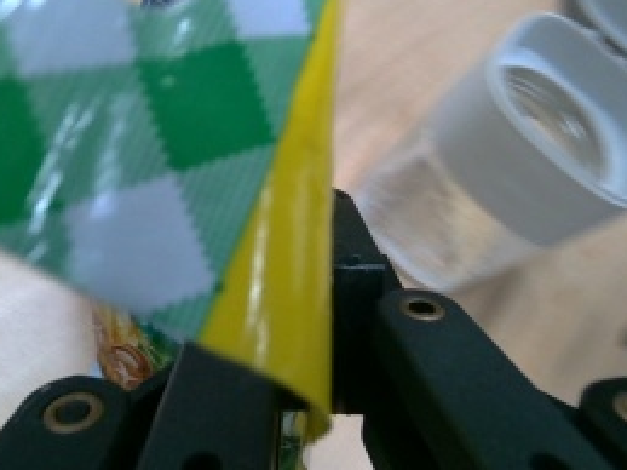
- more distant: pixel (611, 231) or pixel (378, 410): Pixel (611, 231).
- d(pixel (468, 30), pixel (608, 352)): 22.1 cm.
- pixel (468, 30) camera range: 37.4 cm.
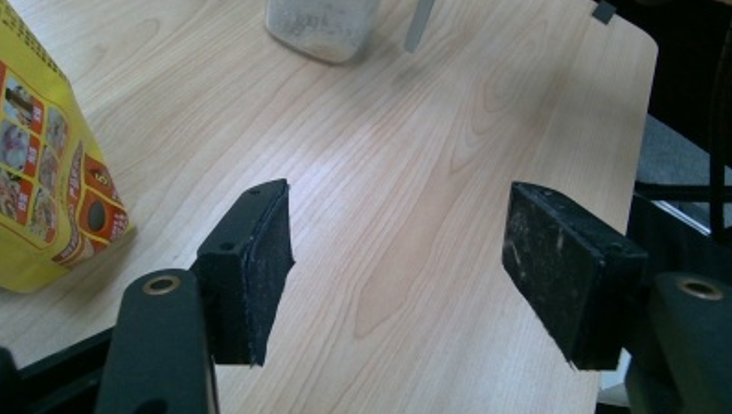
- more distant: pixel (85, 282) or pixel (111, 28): Pixel (111, 28).
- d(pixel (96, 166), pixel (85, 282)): 5.2 cm.
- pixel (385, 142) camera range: 26.5 cm.
